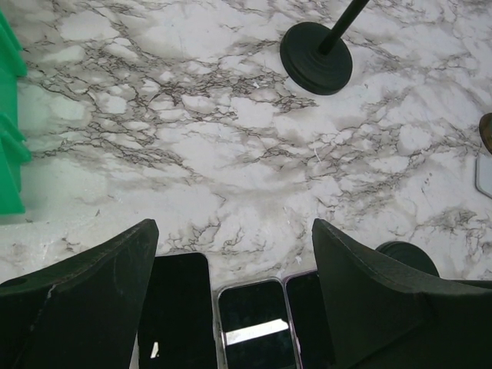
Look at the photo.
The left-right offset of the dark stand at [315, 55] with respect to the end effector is 10 cm right.
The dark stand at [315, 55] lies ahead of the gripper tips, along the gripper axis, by 32 cm.
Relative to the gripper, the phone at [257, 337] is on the right.
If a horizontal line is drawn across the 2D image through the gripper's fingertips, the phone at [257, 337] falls below it.
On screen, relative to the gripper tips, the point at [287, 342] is lower.
